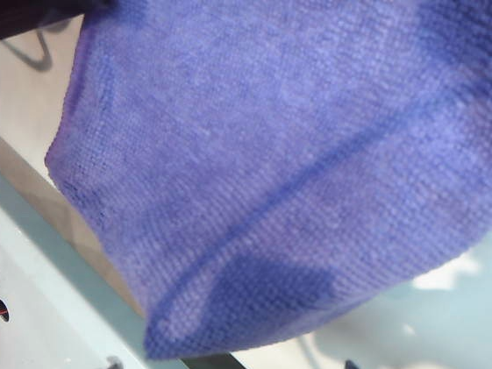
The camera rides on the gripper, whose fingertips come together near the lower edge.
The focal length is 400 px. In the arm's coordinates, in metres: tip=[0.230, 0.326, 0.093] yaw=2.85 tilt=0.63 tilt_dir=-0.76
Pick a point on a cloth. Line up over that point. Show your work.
Cloth: at (285, 167)
Spot straight below the gripper: (285, 321)
Gap right in the picture ≈ -0.016 m
Gap up in the picture ≈ 0.039 m
Picture right, in the arm's axes = (cos(yaw), sin(yaw)) = (cos(2.85), sin(2.85)) = (-0.958, 0.287)
Picture up, in the arm's axes = (-sin(yaw), cos(yaw)) = (-0.287, -0.958)
Move = gap right · picture right + gap up · picture up = -0.016 · (-0.958, 0.287) + 0.039 · (-0.287, -0.958) = (0.004, -0.042) m
New position = tip + move = (0.230, 0.326) + (0.004, -0.042) = (0.234, 0.284) m
Length of the move = √(0.004² + (-0.042)²) = 0.042 m
Lined up already (within 0.02 m)? 0.042 ≥ 0.02, so no
